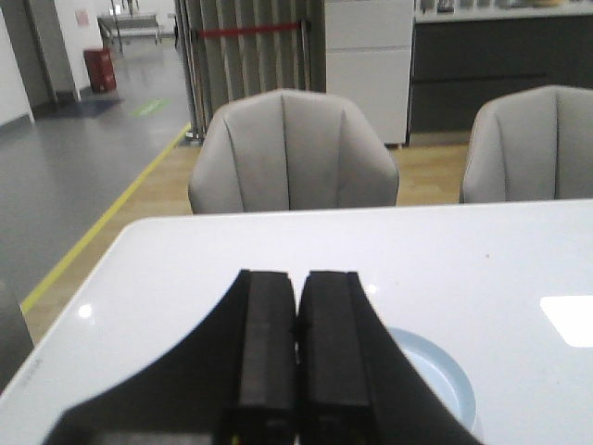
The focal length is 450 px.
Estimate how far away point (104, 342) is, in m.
0.597
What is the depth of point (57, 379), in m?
0.542
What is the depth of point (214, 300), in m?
0.662
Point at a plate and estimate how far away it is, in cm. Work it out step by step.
Position in the image: (446, 377)
Endpoints: (410, 331), (475, 417)
Size in the image = sqrt((475 - 410)^2 + (417 - 331)^2) = 108 px
Physical size: about 12.2 cm
Depth = focal length * physical size / size in the image = 450 * 12.2 / 108 = 50.8 cm
